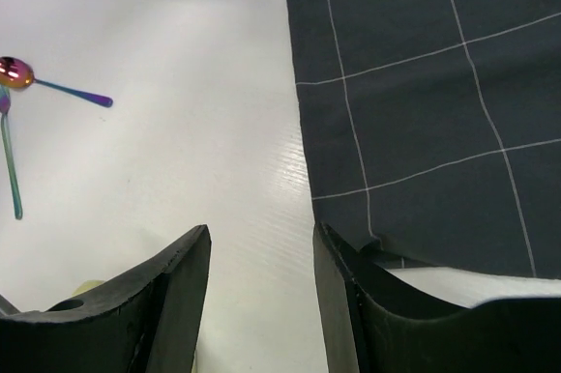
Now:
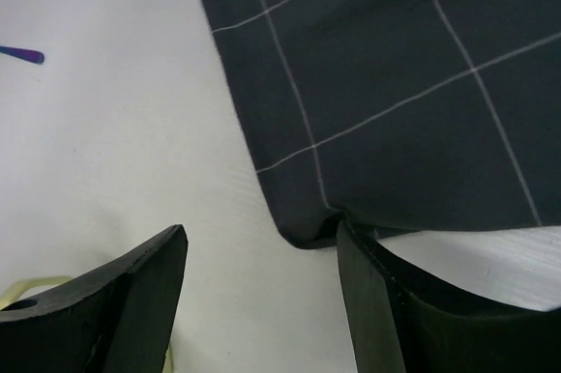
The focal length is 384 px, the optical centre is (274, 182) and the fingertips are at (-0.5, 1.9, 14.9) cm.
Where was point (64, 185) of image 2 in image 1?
[112, 210]
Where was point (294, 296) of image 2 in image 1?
[314, 317]
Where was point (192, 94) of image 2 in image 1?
[247, 142]
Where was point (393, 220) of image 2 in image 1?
[421, 254]
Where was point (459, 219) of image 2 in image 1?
[474, 262]
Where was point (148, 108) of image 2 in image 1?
[203, 151]
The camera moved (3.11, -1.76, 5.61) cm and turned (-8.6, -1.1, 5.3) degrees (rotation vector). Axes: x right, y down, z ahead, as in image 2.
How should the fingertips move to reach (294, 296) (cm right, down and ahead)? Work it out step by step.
Match in image 1: (314, 317)
Lens distortion: small
With the camera's turn undone = (314, 317) rotated by (8.6, 1.1, -5.3) degrees = (329, 251)
Parallax in y = 251 - 296 = -45 px
Pixels from centre = 251 - 182 = 69 px
Depth = (focal length * move down - pixels from centre * move ahead) / parallax = (384 * (-1.76) - 69 * 5.61) / (-45) = (-675.84 - 387.09) / (-45) = -1062.93 / (-45) = 23.6 cm
Right of the camera = (x - centre x) * depth / focal length = (294 - 274) * 23.6 / 384 = 1.2 cm
Down from the camera = (y - centre y) * depth / focal length = (296 - 182) * 23.6 / 384 = 7.0 cm
Offset = (right, down, depth) - fingertips = (1.2, 7.0, 23.6) - (-0.5, 1.9, 14.9) = (1.7, 5.1, 8.7) cm
Would the fingertips close on that exact spot? no
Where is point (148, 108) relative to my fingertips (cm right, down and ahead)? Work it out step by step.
Match in image 1: (203, 151)
Lens distortion: small
With the camera's turn undone = (203, 151) rotated by (8.6, 1.1, -5.3) degrees = (204, 99)
Parallax in x = 204 - 148 = 56 px
Pixels from centre = 204 - 274 = -70 px
Depth = (focal length * move right - pixels from centre * move ahead) / parallax = (384 * 3.11 - (-70) * 5.61) / 56 = (1194.24 - (-392.7)) / 56 = 1586.94 / 56 = 28.3 cm
Right of the camera = (x - centre x) * depth / focal length = (148 - 274) * 28.3 / 384 = -9.3 cm
Down from the camera = (y - centre y) * depth / focal length = (108 - 182) * 28.3 / 384 = -5.5 cm
Offset = (right, down, depth) - fingertips = (-9.3, -5.5, 28.3) - (-0.5, 1.9, 14.9) = (-8.8, -7.4, 13.4) cm
Would the fingertips close on that exact spot? no
